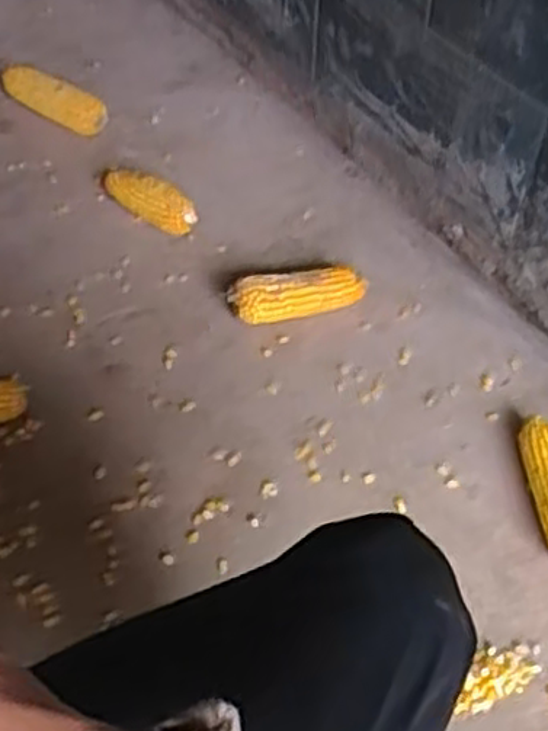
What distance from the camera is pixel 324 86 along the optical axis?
1.30 metres

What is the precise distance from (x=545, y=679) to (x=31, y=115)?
1063 mm

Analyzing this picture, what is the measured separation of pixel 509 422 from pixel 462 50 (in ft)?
1.42

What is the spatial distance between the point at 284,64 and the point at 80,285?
500 mm

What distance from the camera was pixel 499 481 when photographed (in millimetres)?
1032

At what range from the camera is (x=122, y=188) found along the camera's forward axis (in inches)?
50.77

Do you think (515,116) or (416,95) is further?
(416,95)

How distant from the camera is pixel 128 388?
43.26 inches

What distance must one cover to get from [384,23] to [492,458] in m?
0.55

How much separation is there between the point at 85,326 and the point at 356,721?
2.559 feet

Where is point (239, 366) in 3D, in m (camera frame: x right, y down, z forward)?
(-0.042, 0.001, 1.141)

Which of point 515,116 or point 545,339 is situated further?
point 545,339

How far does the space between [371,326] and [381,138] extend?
0.871ft

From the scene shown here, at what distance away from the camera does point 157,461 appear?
1.04m

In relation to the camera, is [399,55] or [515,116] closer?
[515,116]

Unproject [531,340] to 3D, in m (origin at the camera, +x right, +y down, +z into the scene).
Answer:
(0.326, -0.032, 1.157)

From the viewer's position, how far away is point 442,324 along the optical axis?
1.18m

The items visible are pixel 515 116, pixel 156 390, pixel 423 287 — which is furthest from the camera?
pixel 423 287

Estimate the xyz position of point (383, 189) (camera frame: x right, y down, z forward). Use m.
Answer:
(0.155, -0.251, 1.297)

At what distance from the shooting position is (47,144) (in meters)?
1.41

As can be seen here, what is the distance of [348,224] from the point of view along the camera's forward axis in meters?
1.30

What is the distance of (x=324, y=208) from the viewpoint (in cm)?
131.9

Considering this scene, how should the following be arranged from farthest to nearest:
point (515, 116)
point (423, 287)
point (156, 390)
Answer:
point (423, 287), point (156, 390), point (515, 116)
